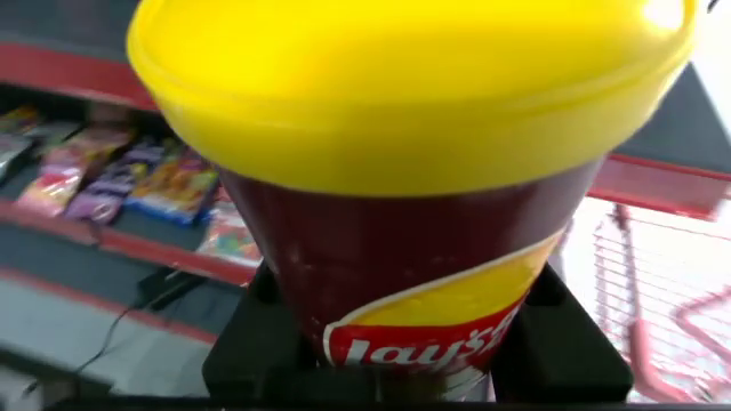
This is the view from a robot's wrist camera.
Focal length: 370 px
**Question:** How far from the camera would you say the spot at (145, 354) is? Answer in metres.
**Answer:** That's 1.086 m.

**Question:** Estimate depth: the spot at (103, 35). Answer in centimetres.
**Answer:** The depth is 41.4 cm.

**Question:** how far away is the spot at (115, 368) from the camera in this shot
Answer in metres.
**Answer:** It's roughly 1.081 m from the lens.

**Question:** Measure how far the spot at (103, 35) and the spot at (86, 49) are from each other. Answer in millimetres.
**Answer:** I get 30 mm.

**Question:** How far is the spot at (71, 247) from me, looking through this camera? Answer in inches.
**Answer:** That's 46.2 in.

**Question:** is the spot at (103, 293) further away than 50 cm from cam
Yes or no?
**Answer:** yes

